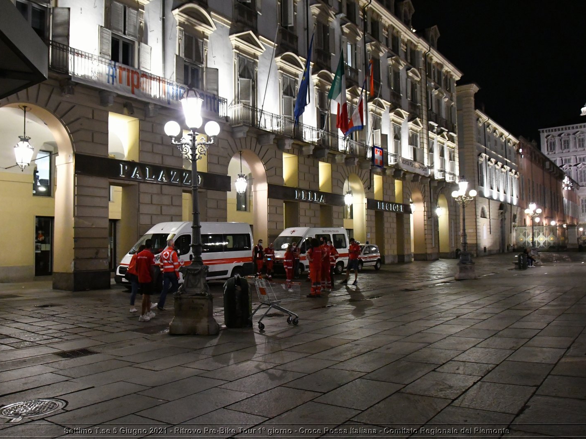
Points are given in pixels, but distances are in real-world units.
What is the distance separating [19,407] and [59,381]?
3.52 ft

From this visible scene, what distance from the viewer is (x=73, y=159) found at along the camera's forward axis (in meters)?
17.7

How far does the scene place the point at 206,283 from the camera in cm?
958

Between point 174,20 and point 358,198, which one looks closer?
point 174,20

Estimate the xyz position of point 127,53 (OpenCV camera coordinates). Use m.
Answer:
(-6.28, -6.31, 19.87)

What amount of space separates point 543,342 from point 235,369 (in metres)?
4.85

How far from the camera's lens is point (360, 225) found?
3386 centimetres

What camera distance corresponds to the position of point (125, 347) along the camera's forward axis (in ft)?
27.9

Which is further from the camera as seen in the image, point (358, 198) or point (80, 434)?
point (358, 198)

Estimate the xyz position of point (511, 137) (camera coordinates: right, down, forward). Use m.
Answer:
(27.30, -10.25, 65.92)

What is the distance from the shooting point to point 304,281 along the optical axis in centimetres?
2204

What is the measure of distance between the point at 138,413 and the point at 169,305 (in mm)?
9561

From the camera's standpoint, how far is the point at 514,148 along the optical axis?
68.5 meters

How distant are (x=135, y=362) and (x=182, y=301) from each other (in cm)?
224

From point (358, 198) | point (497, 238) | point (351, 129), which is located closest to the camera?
point (351, 129)

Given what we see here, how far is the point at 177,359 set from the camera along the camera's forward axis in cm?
755

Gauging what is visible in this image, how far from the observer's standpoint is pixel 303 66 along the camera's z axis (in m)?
28.9

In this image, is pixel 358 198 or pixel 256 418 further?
pixel 358 198

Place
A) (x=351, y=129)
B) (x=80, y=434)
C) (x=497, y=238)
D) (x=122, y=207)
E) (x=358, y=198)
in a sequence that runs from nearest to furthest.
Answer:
(x=80, y=434) < (x=122, y=207) < (x=351, y=129) < (x=358, y=198) < (x=497, y=238)

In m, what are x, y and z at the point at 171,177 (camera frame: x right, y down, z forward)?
(-4.88, -1.70, 20.95)

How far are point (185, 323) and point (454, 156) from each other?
43461 mm

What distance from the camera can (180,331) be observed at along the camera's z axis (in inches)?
375

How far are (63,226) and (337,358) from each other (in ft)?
44.9
